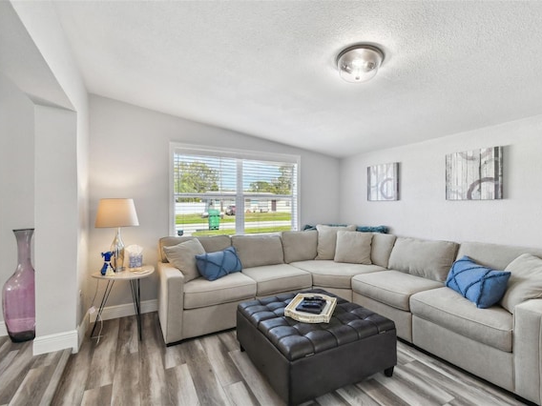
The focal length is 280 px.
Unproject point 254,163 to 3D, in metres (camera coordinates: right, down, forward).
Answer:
(-0.24, -0.59, 4.14)

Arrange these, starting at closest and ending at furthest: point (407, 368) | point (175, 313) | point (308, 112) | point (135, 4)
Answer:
point (135, 4) < point (407, 368) < point (175, 313) < point (308, 112)

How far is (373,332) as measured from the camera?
1.93m

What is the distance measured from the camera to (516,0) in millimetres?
1358

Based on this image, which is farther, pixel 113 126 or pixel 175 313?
pixel 113 126

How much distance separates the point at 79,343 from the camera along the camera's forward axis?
8.20ft

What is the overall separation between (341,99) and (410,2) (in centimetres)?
119

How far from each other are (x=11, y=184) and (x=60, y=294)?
47.3 inches

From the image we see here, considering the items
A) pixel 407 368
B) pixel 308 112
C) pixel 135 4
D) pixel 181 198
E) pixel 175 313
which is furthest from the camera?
pixel 181 198

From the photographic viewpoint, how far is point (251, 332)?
212 cm

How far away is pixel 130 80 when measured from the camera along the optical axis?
8.91 feet

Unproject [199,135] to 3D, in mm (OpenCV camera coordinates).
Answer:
(-939, -893, 3724)

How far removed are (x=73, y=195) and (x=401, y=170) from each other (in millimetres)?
3664

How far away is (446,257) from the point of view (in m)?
2.84

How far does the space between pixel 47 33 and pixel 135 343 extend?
2476mm

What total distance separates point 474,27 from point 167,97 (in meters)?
2.69

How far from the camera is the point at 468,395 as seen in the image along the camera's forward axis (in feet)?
6.01

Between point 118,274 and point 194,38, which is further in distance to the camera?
point 118,274

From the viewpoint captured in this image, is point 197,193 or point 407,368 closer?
point 407,368

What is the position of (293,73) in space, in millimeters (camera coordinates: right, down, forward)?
(185, -1051, 2260)

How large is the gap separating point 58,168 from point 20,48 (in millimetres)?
1107

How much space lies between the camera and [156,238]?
3.45 m

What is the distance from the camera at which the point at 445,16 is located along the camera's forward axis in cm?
151
